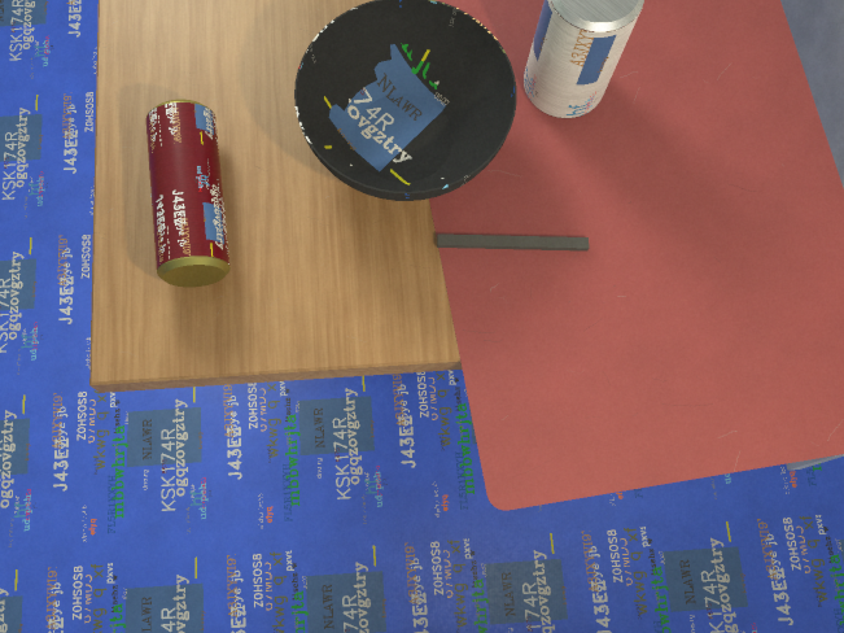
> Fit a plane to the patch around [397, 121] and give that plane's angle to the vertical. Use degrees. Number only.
90
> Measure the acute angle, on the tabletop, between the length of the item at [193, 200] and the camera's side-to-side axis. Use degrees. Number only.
81
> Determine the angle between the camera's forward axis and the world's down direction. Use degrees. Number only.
18
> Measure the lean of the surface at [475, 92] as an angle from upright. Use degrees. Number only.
38
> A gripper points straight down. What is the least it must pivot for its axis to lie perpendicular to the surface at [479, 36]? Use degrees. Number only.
79
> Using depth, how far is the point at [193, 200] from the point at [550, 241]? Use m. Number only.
0.270
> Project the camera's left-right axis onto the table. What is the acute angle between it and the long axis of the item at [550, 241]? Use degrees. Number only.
1
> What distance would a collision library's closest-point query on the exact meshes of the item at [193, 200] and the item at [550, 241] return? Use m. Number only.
0.158
